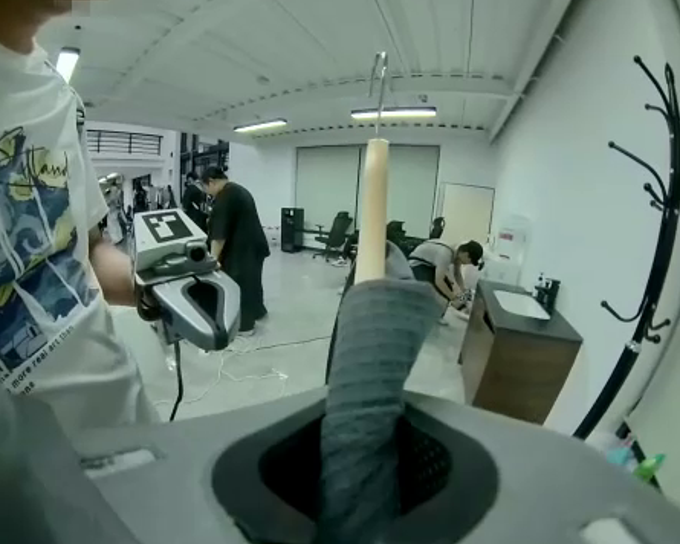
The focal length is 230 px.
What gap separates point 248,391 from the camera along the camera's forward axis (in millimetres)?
1408

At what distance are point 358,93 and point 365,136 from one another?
153.6cm

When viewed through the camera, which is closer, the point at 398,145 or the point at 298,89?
the point at 298,89

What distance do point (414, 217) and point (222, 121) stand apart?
413.0 cm

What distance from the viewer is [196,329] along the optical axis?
0.632 feet

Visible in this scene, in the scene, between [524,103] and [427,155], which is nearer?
[524,103]

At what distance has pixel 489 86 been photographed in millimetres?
1841

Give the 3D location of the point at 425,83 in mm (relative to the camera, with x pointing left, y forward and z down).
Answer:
(-962, 2134, -2233)

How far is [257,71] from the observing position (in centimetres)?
221.9

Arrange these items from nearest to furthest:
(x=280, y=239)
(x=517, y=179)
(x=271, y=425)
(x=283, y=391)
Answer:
(x=271, y=425), (x=283, y=391), (x=517, y=179), (x=280, y=239)

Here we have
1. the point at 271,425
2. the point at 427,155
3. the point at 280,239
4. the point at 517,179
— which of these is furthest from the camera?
the point at 280,239

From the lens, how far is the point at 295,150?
15.218 feet

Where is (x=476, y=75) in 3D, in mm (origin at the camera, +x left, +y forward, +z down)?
(-1472, 1830, -2215)

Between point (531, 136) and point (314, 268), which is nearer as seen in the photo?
point (531, 136)

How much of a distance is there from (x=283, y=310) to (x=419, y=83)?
3.103 meters

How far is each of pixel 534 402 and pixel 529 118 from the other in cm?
266.9

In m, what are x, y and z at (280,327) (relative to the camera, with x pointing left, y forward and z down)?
(0.584, 2.208, 0.542)

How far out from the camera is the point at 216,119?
12.096ft

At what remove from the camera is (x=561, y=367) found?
0.795 metres

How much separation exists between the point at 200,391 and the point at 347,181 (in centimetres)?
413.1

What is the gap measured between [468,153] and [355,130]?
85.31 inches

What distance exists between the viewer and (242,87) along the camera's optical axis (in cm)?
263.5

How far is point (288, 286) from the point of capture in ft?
10.492
